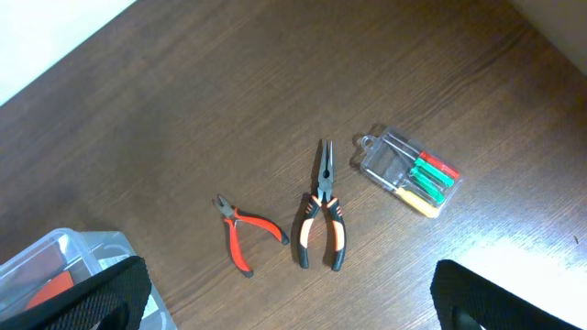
Estimate how far from the lens the point at (171,111) is.
0.432 m
If I'm looking through this camera, how far away is the point at (542,23)?
0.399 m
depth of the point at (200,74)
0.436 m
From the camera, how far is the point at (459,211)?
0.378 m
please estimate depth for the point at (237,230)
0.400 m
Estimate the distance between the camera and the point at (434,256).
0.373 m
Is the point at (360,46) less than 0.2 m from the camera? (yes/no)
no
